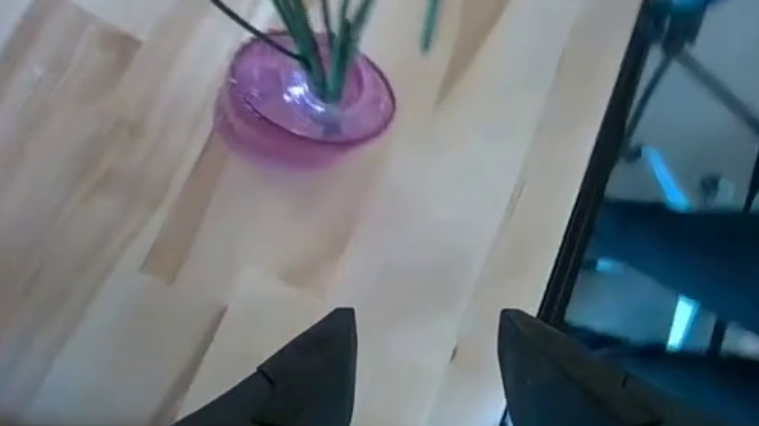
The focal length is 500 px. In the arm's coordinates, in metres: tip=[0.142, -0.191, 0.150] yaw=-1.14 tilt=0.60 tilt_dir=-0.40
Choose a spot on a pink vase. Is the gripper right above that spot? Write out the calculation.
Pink vase: pixel (290, 130)
Spot straight below the gripper: (268, 296)
Error right in the picture ~ -0.007 m (measured in the arm's xy plane; from this camera angle, the point appears right of the landing spot)
Error up in the picture ~ 0.069 m
Picture right, in the arm's axes = (cos(yaw), sin(yaw)) = (cos(-1.14), sin(-1.14)) = (0.418, -0.909)
Picture up, in the arm's axes = (-sin(yaw), cos(yaw)) = (0.909, 0.418)
Move = error right * picture right + error up * picture up = -0.007 * (0.418, -0.909) + 0.069 * (0.909, 0.418) = (0.060, 0.035) m
Target = tip + move = (0.142, -0.191) + (0.060, 0.035) = (0.202, -0.156) m
Distance to move = sqrt(0.060**2 + 0.035**2) = 0.069 m
Lined up (within 0.02 m)? 0.069 >= 0.02, so no
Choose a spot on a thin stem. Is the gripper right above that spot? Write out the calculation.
Thin stem: pixel (234, 16)
Spot straight below the gripper: (268, 296)
Error right in the picture ~ -0.020 m
Error up in the picture ~ 0.141 m
Picture right, in the arm's axes = (cos(yaw), sin(yaw)) = (cos(-1.14), sin(-1.14)) = (0.418, -0.909)
Picture up, in the arm's axes = (-sin(yaw), cos(yaw)) = (0.909, 0.418)
Move = error right * picture right + error up * picture up = -0.020 * (0.418, -0.909) + 0.141 * (0.909, 0.418) = (0.120, 0.077) m
Target = tip + move = (0.142, -0.191) + (0.120, 0.077) = (0.262, -0.114) m
Distance to move = sqrt(0.120**2 + 0.077**2) = 0.143 m
Lined up (within 0.02 m)? 0.143 >= 0.02, so no
